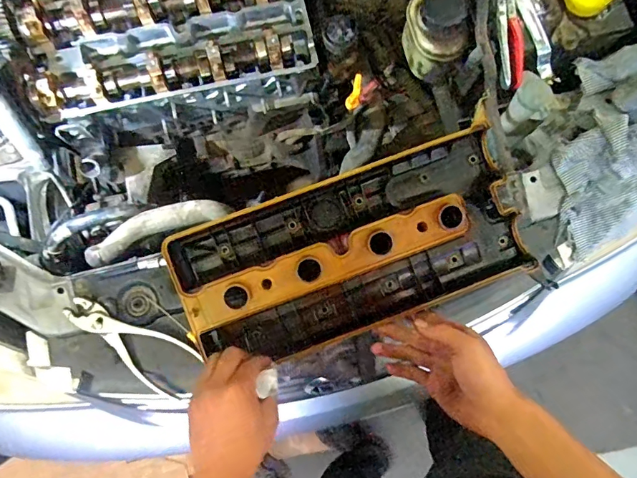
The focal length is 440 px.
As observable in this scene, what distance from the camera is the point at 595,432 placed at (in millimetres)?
1386

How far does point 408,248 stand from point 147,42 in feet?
1.787

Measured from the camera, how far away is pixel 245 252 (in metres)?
0.598

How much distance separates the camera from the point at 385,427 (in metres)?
1.144

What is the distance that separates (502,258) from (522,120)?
23.7 centimetres

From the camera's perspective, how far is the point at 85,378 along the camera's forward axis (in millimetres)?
617

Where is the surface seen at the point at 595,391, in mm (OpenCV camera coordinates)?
(863, 475, 1377)

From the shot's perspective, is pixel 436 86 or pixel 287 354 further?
pixel 436 86

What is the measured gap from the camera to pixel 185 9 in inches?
28.31

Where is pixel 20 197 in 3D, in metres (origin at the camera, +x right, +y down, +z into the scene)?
(-0.614, -0.085, 0.909)

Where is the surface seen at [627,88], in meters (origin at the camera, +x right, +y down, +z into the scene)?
(0.420, -0.205, 0.600)

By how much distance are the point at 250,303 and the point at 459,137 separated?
13.50 inches

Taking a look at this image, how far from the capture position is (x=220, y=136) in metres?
0.961

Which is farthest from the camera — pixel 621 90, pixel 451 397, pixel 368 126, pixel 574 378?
pixel 574 378

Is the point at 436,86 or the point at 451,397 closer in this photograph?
the point at 451,397

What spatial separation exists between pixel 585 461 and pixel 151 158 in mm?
803

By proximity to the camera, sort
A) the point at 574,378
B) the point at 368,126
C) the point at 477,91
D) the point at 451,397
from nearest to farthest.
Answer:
the point at 451,397, the point at 477,91, the point at 368,126, the point at 574,378

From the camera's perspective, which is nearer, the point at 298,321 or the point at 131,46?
the point at 298,321

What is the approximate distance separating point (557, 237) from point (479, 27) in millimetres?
334

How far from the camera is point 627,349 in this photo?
53.80 inches

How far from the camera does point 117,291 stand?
0.611 metres

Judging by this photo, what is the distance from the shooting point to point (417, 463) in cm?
107.2

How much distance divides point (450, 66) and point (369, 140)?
20.4cm
